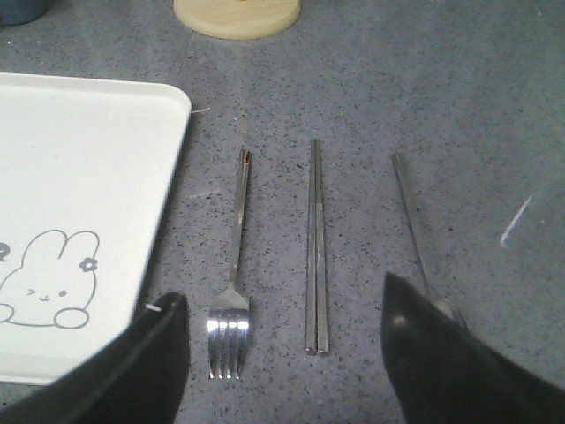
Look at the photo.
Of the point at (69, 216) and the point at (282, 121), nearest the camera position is the point at (69, 216).
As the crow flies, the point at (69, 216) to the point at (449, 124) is thirty-three centimetres.
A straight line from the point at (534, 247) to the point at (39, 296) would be thirty-four centimetres long.
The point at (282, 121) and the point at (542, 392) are thirty-five centimetres apart.
